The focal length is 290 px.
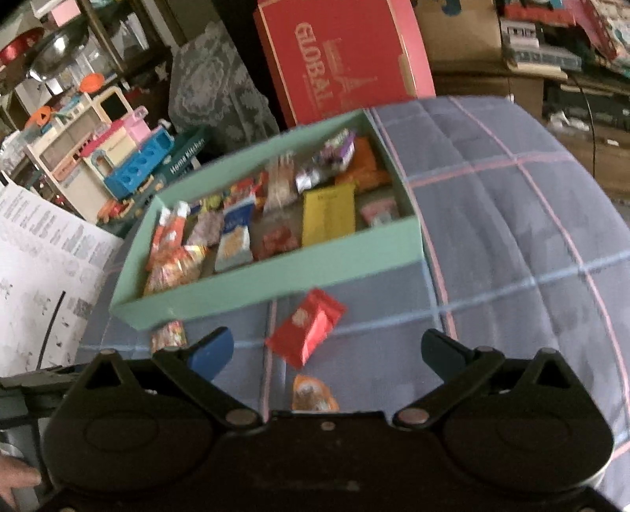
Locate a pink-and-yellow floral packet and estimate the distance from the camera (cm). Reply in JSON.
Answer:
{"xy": [169, 334], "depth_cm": 30.1}

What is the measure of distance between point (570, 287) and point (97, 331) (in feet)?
2.102

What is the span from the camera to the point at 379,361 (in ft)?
0.746

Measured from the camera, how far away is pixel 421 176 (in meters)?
0.338

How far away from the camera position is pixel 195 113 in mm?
957

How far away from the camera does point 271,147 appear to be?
412mm

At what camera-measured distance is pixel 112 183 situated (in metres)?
0.724

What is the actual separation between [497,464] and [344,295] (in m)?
0.240

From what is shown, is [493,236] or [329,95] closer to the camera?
[493,236]

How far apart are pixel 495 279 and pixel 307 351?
17.7 cm

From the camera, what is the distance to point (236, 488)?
36 mm

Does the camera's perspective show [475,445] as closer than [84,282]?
Yes

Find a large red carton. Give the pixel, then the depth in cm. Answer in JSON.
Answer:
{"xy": [338, 54], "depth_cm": 49.7}

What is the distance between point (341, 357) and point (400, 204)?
0.174 metres

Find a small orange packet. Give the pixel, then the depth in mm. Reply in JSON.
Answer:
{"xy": [313, 394], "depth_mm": 210}

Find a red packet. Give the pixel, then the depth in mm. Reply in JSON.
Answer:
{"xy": [307, 331], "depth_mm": 244}

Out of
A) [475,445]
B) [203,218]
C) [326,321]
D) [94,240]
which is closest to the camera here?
[475,445]

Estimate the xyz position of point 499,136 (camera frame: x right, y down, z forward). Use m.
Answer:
(0.251, -0.180, 0.343)

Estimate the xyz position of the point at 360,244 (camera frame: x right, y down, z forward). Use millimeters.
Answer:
(29, -14, 246)

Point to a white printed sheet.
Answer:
(39, 275)

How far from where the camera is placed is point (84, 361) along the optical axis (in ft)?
1.120

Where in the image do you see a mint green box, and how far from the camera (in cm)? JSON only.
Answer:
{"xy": [275, 275], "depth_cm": 26.9}

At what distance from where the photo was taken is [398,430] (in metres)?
0.051
